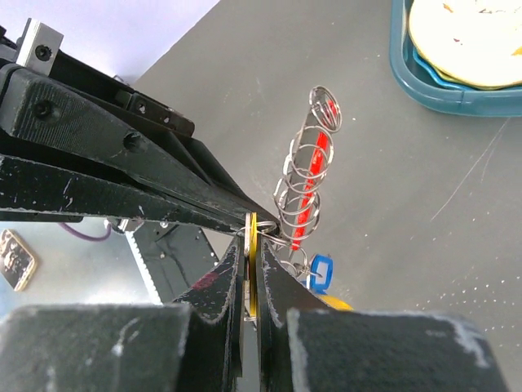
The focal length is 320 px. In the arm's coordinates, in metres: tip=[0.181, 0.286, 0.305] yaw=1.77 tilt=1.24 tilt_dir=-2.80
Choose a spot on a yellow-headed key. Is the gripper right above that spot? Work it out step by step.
Yellow-headed key: pixel (254, 233)
Spot straight below the gripper: (342, 286)
Offset right in the image ≈ 0.007 m (measured parallel to the ground, though from here the point appears left of the landing spot)
Offset up in the image ≈ 0.000 m
Image right, in the arm's axes = (cos(yaw), sin(yaw)) = (cos(1.77), sin(1.77)) = (-0.198, 0.980)
Image up, in the arm's axes = (-sin(yaw), cos(yaw)) = (-0.980, -0.198)
Move = offset right · image right + offset up · image up = 0.007 · (-0.198, 0.980) + 0.000 · (-0.980, -0.198) = (-0.001, 0.007) m
New position = tip + move = (0.181, 0.286) + (-0.001, 0.007) = (0.180, 0.293) m
Length of the move = √((-0.001)² + 0.007²) = 0.007 m
Lined up (within 0.02 m)? 0.007 < 0.02, so yes
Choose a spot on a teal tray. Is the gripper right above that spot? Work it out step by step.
Teal tray: pixel (471, 102)
Spot straight below the gripper: (342, 286)
Offset right in the image ≈ 0.160 m
Offset up in the image ≈ 0.173 m
Image right, in the arm's axes = (cos(yaw), sin(yaw)) = (cos(1.77), sin(1.77)) = (-0.198, 0.980)
Image up, in the arm's axes = (-sin(yaw), cos(yaw)) = (-0.980, -0.198)
Move = offset right · image right + offset up · image up = 0.160 · (-0.198, 0.980) + 0.173 · (-0.980, -0.198) = (-0.201, 0.123) m
New position = tip + move = (0.181, 0.286) + (-0.201, 0.123) = (-0.020, 0.409) m
Length of the move = √((-0.201)² + 0.123²) = 0.236 m
Lined up (within 0.02 m)? 0.236 ≥ 0.02, so no
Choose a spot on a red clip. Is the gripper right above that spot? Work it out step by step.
Red clip: pixel (305, 202)
Spot straight below the gripper: (342, 286)
Offset right in the image ≈ 0.023 m (measured parallel to the ground, though from here the point appears left of the landing spot)
Offset up in the image ≈ 0.020 m
Image right, in the arm's axes = (cos(yaw), sin(yaw)) = (cos(1.77), sin(1.77)) = (-0.198, 0.980)
Image up, in the arm's axes = (-sin(yaw), cos(yaw)) = (-0.980, -0.198)
Move = offset right · image right + offset up · image up = 0.023 · (-0.198, 0.980) + 0.020 · (-0.980, -0.198) = (-0.024, 0.019) m
New position = tip + move = (0.181, 0.286) + (-0.024, 0.019) = (0.157, 0.305) m
Length of the move = √((-0.024)² + 0.019²) = 0.031 m
Lined up (within 0.02 m)? 0.031 ≥ 0.02, so no
